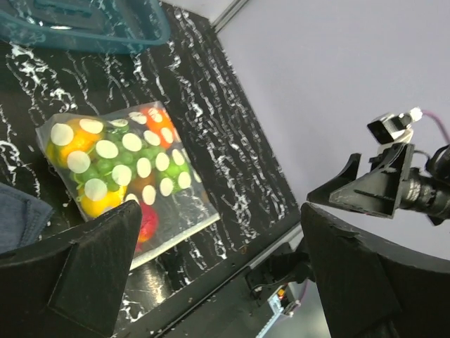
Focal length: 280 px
Query: On which side, left or right, of the fingers is the bag at x=113, y=158?
Result: I'm going with left.
